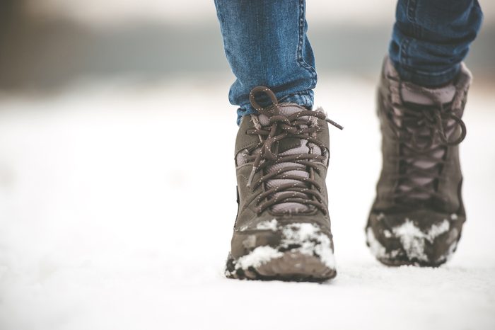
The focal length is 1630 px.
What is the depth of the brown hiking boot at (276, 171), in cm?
165.2
